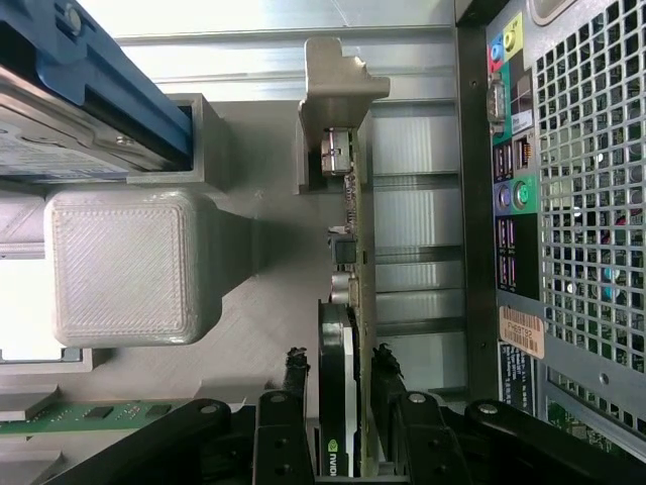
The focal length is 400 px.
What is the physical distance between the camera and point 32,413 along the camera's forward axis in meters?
0.19

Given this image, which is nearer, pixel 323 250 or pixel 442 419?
pixel 442 419

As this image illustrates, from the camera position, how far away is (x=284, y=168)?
0.21 m

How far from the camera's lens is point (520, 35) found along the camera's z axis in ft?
0.55

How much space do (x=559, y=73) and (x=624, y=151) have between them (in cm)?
4.5

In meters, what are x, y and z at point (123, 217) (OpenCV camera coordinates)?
(-0.034, -0.005, 0.068)

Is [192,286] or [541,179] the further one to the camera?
[541,179]

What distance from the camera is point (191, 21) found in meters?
0.21

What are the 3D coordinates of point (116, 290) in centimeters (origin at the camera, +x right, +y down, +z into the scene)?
(-3.6, 0.8, 6.9)

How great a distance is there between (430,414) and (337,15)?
203 millimetres

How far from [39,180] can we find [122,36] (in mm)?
88

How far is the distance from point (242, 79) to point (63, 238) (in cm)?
16.9

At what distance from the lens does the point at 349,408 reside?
0.13m

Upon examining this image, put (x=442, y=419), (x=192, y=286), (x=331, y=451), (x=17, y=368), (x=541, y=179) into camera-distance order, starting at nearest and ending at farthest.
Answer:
(x=192, y=286), (x=442, y=419), (x=331, y=451), (x=541, y=179), (x=17, y=368)

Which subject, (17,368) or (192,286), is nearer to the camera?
(192,286)

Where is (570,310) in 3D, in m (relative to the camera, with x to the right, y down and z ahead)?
(0.092, 0.024, 0.146)

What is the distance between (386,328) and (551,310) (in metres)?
0.09

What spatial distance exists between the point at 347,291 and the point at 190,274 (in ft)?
0.28

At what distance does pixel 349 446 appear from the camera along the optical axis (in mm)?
136

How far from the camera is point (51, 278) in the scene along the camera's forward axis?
2.73 inches

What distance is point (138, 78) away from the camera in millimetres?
119

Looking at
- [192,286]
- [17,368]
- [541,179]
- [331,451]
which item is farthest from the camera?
[17,368]

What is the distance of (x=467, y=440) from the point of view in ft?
0.31
